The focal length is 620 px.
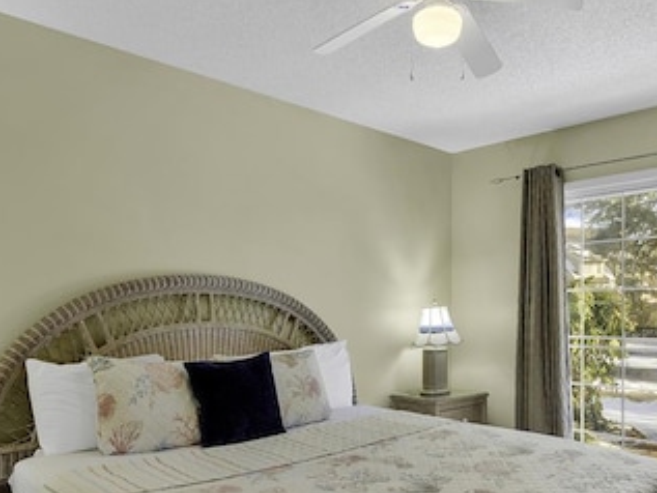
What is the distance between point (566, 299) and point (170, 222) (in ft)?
8.85

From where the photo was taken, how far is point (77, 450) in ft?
8.84

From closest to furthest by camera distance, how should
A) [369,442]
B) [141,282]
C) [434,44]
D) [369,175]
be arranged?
1. [434,44]
2. [369,442]
3. [141,282]
4. [369,175]

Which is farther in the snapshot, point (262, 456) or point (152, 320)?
point (152, 320)

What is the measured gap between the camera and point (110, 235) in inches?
130

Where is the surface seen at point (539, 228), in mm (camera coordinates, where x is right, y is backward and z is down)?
(1509, -4283, -121)

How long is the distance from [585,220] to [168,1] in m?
3.02

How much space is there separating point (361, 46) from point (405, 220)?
180cm

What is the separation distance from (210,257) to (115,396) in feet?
3.78

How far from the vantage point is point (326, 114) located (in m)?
4.28

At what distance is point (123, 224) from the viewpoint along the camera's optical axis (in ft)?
11.0

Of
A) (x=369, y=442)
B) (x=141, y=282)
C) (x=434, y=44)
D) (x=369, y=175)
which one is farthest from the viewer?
(x=369, y=175)

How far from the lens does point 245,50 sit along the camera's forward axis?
331cm

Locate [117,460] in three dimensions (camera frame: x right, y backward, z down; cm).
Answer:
(-83, -247, 86)

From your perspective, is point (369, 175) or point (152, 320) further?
point (369, 175)

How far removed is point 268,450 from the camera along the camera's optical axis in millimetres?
2592

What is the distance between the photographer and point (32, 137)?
313 centimetres

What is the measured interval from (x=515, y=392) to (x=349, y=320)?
1.39m

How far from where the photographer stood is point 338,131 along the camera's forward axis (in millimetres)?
4359

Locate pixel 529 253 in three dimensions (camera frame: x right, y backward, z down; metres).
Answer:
(1.45, -4.32, 0.06)

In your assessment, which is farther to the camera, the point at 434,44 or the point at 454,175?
the point at 454,175

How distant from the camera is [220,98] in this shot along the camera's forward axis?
378 cm

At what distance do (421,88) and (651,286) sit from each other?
6.49 feet
